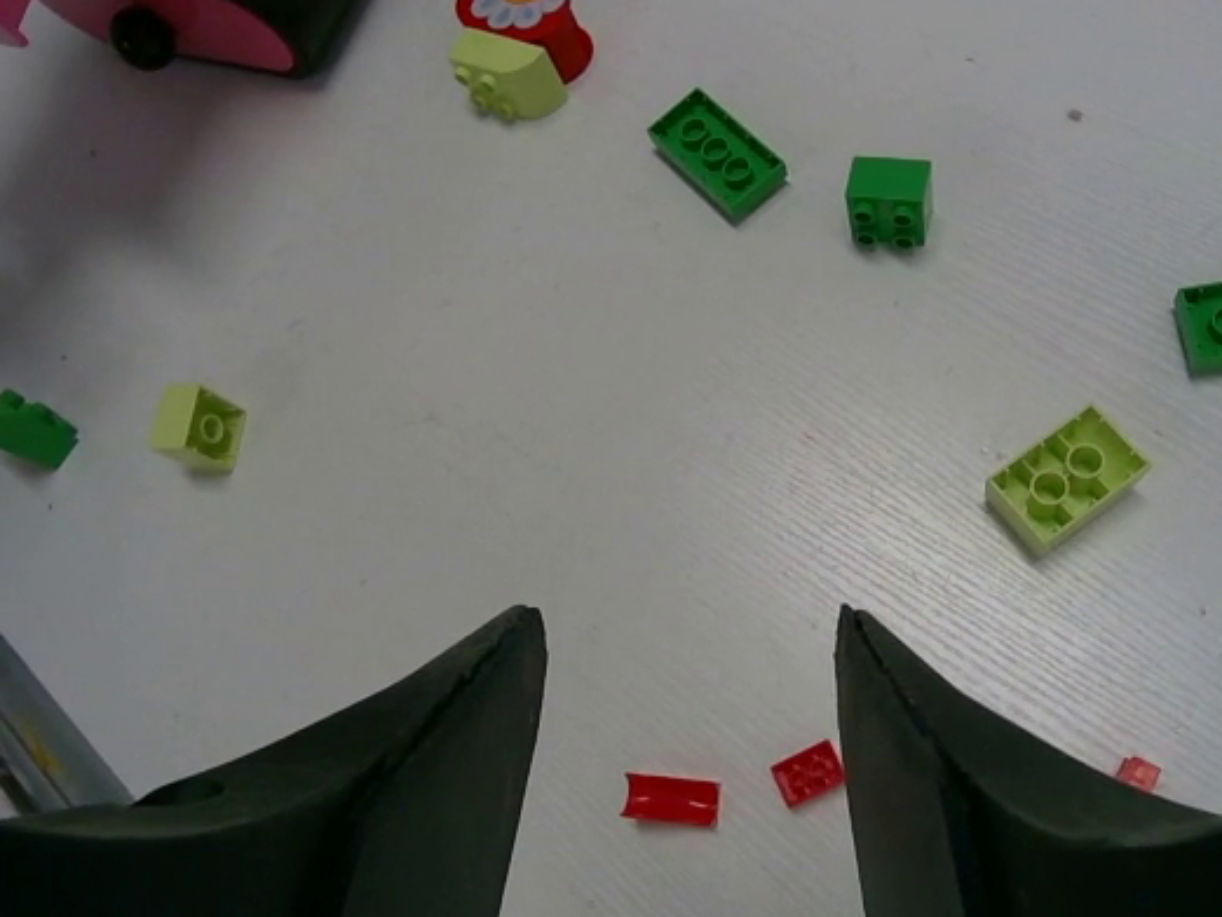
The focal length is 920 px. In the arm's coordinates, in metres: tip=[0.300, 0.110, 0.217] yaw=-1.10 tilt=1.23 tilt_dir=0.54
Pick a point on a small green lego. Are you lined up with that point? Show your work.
Small green lego: at (1080, 472)
Where the gripper would land if lowered straight down: (824, 752)
Gap right in the image ≈ 0.097 m
Gap up in the image ≈ 0.099 m
Image right, in the arm's axes = (cos(yaw), sin(yaw)) = (cos(-1.10), sin(-1.10)) = (0.454, -0.891)
Image up, in the arm's axes = (-sin(yaw), cos(yaw)) = (0.891, 0.454)
Move = gap right × image right + gap up × image up = 0.097 × (0.454, -0.891) + 0.099 × (0.891, 0.454) = (0.132, -0.041) m
New position = tip + move = (0.300, 0.110) + (0.132, -0.041) = (0.432, 0.069) m
Length of the move = √(0.132² + (-0.041)²) = 0.138 m
Lined up (within 0.02 m)? 0.138 ≥ 0.02, so no
